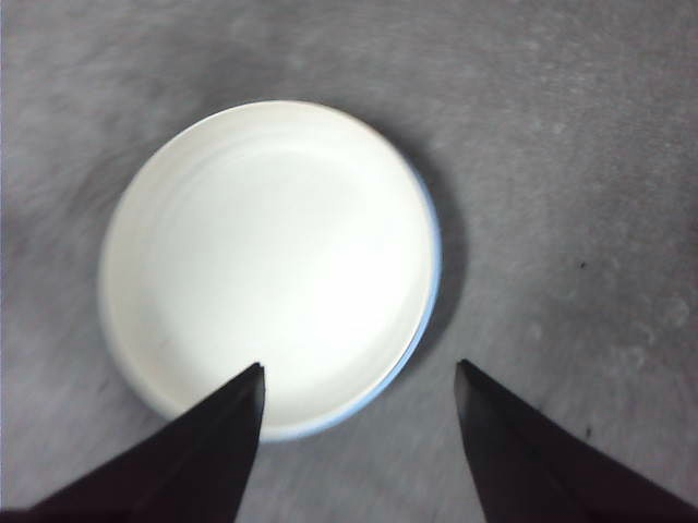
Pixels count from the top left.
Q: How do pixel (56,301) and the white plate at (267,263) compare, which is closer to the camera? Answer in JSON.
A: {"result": "white plate at (267,263)"}
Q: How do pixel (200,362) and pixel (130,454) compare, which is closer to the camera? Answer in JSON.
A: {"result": "pixel (130,454)"}
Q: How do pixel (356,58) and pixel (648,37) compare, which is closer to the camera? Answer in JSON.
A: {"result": "pixel (648,37)"}
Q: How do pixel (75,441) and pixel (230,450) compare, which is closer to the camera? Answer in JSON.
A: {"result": "pixel (230,450)"}
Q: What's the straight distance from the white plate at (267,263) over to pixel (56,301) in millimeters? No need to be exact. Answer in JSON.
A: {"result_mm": 176}
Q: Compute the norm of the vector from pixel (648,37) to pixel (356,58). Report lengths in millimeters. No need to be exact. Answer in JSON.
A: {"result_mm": 178}
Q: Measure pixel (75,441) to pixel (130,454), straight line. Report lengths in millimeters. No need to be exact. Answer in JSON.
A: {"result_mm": 304}
